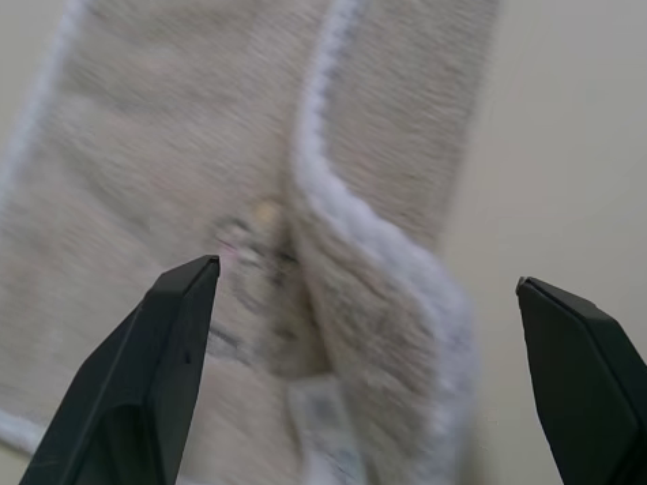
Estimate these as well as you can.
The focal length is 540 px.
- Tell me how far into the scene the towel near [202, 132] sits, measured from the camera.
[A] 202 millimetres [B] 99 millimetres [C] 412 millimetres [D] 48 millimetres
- A
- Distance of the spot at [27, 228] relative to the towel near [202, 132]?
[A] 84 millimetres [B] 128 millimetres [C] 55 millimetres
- A
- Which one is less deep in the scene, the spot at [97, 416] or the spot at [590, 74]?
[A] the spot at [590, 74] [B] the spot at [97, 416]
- B
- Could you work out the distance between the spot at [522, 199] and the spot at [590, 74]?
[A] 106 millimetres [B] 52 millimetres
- B
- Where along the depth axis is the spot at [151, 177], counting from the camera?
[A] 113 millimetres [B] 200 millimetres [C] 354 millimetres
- B
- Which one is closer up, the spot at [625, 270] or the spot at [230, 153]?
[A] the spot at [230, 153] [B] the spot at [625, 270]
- B
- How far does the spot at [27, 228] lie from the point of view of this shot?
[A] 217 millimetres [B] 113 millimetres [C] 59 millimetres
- A
